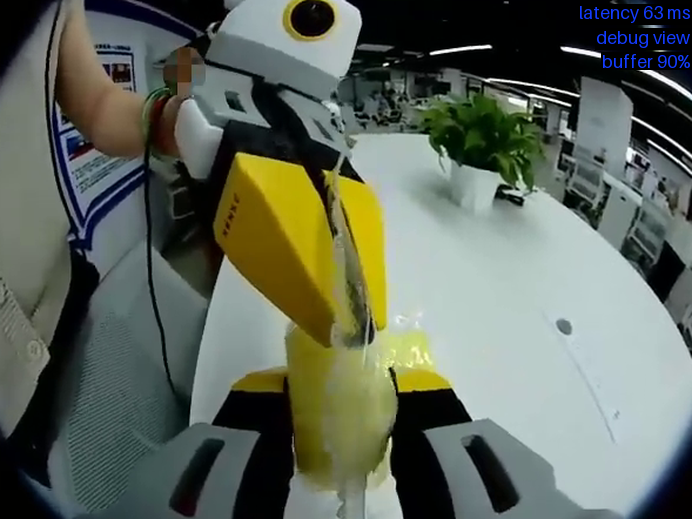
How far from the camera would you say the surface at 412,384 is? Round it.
0.08 m
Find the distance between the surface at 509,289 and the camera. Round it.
0.39 m
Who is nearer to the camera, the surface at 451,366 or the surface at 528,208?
the surface at 451,366
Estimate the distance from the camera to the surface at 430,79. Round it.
4.32 m
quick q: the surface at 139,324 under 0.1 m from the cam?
no
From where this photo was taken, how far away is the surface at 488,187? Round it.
0.58 m
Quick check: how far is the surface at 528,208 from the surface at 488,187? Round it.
0.25 m
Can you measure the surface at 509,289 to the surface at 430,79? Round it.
5.95 m
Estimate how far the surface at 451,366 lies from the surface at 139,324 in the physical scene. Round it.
0.42 m
